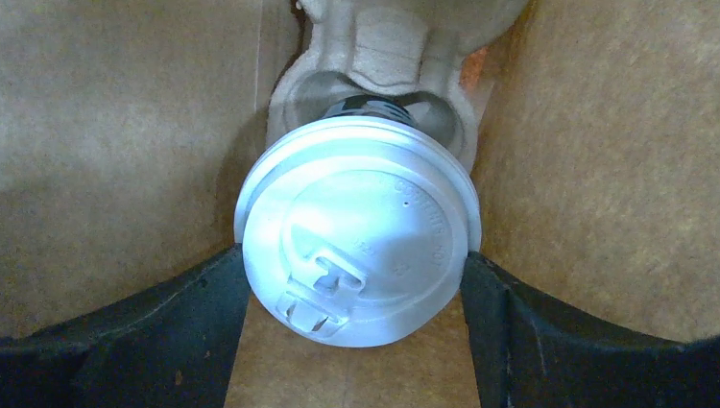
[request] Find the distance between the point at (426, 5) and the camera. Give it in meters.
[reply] It's roughly 0.187 m from the lens.
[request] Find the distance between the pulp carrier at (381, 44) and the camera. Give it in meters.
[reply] It's roughly 0.189 m from the lens.
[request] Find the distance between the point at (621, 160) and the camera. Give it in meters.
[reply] It's roughly 0.117 m from the lens.
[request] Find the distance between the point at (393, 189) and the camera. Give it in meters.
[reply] It's roughly 0.127 m from the lens.
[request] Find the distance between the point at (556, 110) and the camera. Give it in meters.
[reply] It's roughly 0.155 m from the lens.
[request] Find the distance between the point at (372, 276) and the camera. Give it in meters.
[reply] It's roughly 0.139 m from the lens.
